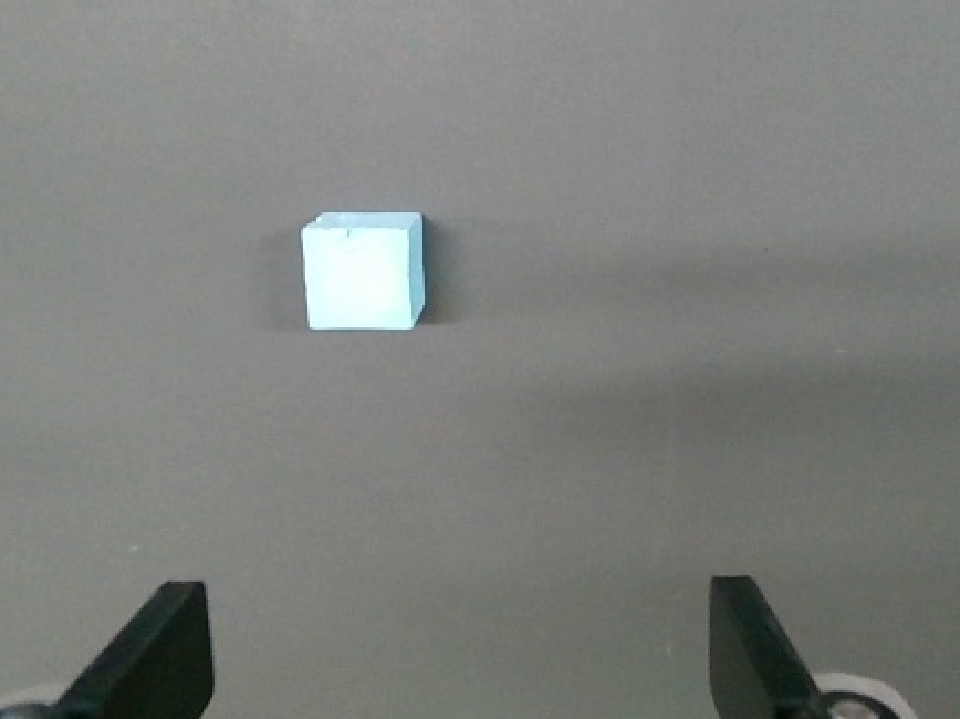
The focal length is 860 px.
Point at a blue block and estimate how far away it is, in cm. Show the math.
Position in the image: (361, 255)
Endpoints: (306, 271), (423, 271)
Span in the image = 423 - 306 = 117 px
Physical span ~ 6.6 cm
Distance = focal length * physical span / span in the image = 860 * 6.6 / 117 = 48.5 cm
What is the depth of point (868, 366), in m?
0.553
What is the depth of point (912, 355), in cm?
55.0
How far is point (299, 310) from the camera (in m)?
0.552
